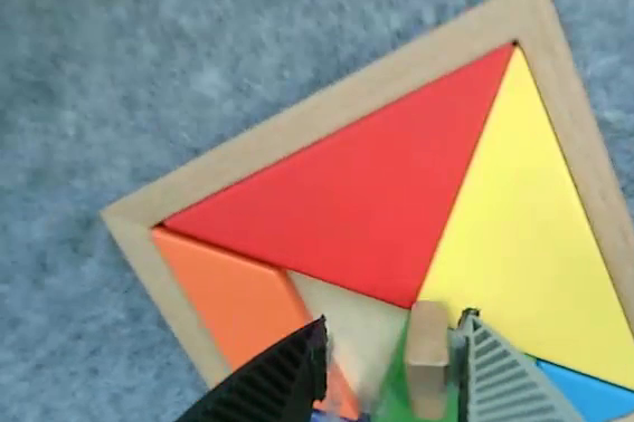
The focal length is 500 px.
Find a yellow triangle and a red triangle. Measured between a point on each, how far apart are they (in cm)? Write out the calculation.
Yellow triangle: pixel (526, 236), depth ≈ 12.7 cm
Red triangle: pixel (348, 207), depth ≈ 12.8 cm
Gap across the image ≈ 4.5 cm
Depth gap = 12.8 − 12.7 = 0.1 cm
Straight-line distance = √(gap across the image² + depth gap²) = √(4.5² + 0.1²) = 4.5 cm
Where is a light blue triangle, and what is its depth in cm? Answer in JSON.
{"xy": [593, 396], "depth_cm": 13.6}
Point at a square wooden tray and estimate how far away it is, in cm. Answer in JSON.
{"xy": [337, 116], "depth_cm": 12.3}
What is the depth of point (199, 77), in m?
0.131
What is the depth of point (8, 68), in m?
0.134
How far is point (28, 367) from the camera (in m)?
0.156
